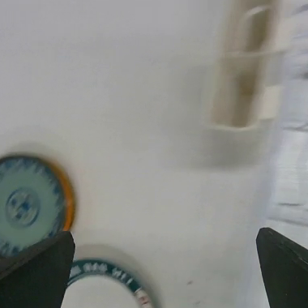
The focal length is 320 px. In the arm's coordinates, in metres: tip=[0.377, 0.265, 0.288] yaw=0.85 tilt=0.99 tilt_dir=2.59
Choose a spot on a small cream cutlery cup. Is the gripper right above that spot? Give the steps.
Small cream cutlery cup: pixel (242, 70)
Going straight down, the gripper lands at: (224, 228)
Error right in the image ≈ 0.033 m
Error up in the image ≈ 0.135 m
Image right, in the arm's axes = (cos(yaw), sin(yaw)) = (cos(0.85), sin(0.85)) = (0.660, 0.751)
Image up, in the arm's axes = (-sin(yaw), cos(yaw)) = (-0.751, 0.660)
Move = error right × image right + error up × image up = 0.033 × (0.660, 0.751) + 0.135 × (-0.751, 0.660) = (-0.080, 0.114) m
New position = tip + move = (0.377, 0.265) + (-0.080, 0.114) = (0.297, 0.379) m
Length of the move = √((-0.080)² + 0.114²) = 0.139 m
Lined up (within 0.02 m)? 0.139 ≥ 0.02, so no
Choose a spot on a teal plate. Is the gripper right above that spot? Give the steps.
Teal plate: pixel (19, 205)
Going straight down, the gripper lands at: (224, 228)
Error right in the image ≈ -0.274 m
Error up in the image ≈ 0.033 m
Image right, in the arm's axes = (cos(yaw), sin(yaw)) = (cos(0.85), sin(0.85)) = (0.660, 0.751)
Image up, in the arm's axes = (-sin(yaw), cos(yaw)) = (-0.751, 0.660)
Move = error right × image right + error up × image up = -0.274 × (0.660, 0.751) + 0.033 × (-0.751, 0.660) = (-0.206, -0.184) m
New position = tip + move = (0.377, 0.265) + (-0.206, -0.184) = (0.171, 0.081) m
Length of the move = √((-0.206)² + (-0.184)²) = 0.276 m
Lined up (within 0.02 m)? 0.276 ≥ 0.02, so no
